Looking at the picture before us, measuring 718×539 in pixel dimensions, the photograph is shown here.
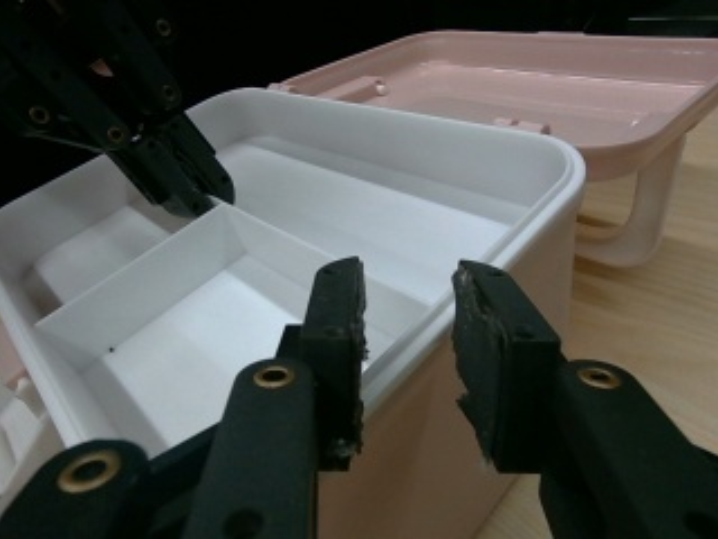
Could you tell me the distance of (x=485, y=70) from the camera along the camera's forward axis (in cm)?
33.3

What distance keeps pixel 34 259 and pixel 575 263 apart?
11.49 inches

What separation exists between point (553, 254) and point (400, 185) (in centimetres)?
9.5

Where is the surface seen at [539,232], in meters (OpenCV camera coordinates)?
(0.044, -0.009, 0.119)

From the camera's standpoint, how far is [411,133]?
0.199 m

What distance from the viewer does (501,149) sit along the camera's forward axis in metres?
0.171

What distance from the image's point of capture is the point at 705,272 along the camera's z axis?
0.262 meters

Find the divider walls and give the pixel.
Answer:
[155,254]

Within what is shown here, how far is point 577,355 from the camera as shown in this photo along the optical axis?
243mm

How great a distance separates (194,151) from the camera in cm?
19.1

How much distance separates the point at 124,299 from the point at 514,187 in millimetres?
149

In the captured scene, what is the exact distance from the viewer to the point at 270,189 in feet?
0.795

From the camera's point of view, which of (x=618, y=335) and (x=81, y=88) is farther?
(x=618, y=335)

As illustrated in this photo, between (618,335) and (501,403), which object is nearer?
(501,403)

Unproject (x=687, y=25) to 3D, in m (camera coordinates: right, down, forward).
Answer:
(1.233, -0.914, 1.792)

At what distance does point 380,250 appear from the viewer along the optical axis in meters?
0.190

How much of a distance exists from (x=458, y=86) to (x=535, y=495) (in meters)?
0.257

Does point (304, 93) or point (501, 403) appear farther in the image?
point (304, 93)
